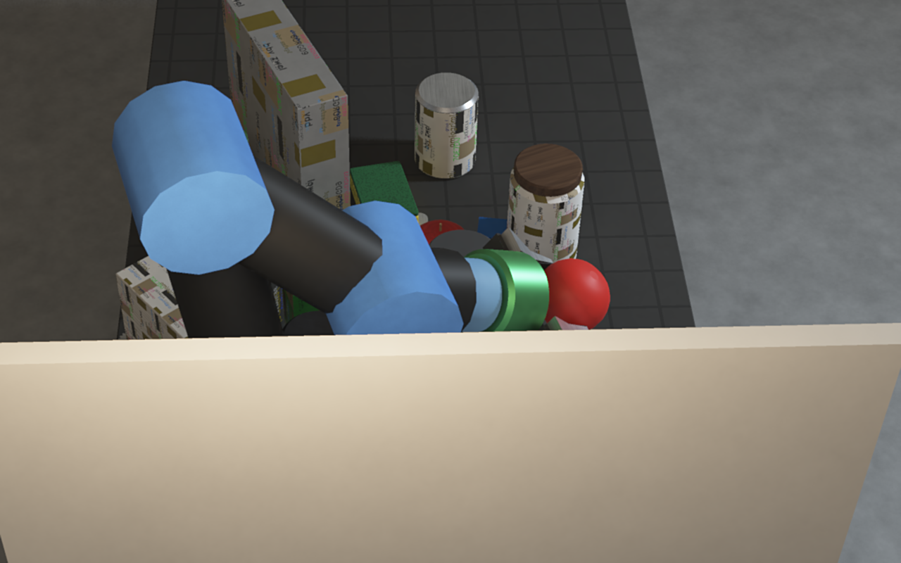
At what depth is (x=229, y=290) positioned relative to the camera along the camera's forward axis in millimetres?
1308

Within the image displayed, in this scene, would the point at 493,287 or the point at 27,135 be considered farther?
the point at 27,135

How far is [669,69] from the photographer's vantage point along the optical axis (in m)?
3.243

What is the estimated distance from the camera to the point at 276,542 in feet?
4.233

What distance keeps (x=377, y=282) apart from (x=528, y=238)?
577 millimetres

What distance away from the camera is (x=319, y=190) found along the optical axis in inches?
69.90

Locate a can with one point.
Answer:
[445, 125]

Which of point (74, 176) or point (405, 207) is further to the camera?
point (74, 176)

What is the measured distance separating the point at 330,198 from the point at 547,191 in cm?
23.4

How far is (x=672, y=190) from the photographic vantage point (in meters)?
2.996

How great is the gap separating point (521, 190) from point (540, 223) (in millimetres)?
44

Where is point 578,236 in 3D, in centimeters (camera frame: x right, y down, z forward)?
(14.5, -5.1, 189.0)

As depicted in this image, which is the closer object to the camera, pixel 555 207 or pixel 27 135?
pixel 555 207

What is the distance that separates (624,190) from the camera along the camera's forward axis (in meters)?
2.007

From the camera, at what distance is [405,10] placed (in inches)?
88.68

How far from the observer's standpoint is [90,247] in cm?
285.6

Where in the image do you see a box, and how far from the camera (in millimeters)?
(287, 98), 1706 millimeters

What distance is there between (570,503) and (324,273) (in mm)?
258

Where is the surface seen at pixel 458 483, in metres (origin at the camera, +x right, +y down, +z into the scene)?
(0.006, 0.151, 1.250)
